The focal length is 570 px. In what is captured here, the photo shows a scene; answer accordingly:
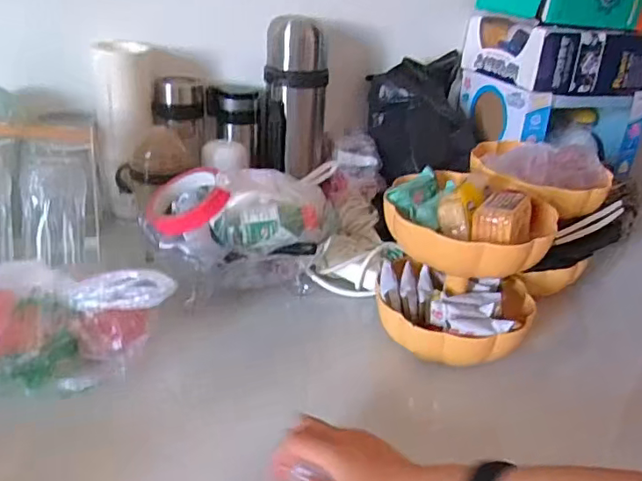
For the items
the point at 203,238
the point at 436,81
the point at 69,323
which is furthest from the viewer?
the point at 436,81

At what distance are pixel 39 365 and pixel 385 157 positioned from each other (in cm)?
58.2

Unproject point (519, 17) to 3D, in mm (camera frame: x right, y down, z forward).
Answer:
(318, -357, 880)

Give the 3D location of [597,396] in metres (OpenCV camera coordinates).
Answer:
(0.847, 0.477, 1.676)

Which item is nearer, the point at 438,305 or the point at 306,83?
the point at 438,305

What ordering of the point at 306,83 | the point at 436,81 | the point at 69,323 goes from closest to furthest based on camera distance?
the point at 69,323 < the point at 306,83 < the point at 436,81

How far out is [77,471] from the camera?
21.08 inches

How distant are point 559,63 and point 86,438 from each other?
0.804 meters

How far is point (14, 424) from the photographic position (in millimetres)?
526

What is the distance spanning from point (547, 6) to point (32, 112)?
750 mm

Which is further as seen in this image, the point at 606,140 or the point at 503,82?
the point at 606,140

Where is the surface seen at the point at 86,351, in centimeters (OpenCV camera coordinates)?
(-22.6, 10.8, 57.6)

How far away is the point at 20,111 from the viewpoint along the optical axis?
2.529 ft

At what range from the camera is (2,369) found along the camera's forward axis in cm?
53.0

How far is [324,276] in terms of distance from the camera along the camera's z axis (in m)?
0.758

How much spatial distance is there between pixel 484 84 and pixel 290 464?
30.13 inches

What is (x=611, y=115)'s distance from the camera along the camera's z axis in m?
0.997

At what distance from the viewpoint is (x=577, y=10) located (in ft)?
2.791

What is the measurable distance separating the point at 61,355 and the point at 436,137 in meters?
0.619

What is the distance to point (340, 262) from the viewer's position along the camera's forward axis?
30.07 inches

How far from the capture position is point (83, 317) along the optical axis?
572mm

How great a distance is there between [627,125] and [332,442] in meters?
0.832

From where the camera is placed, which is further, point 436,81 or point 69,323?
point 436,81
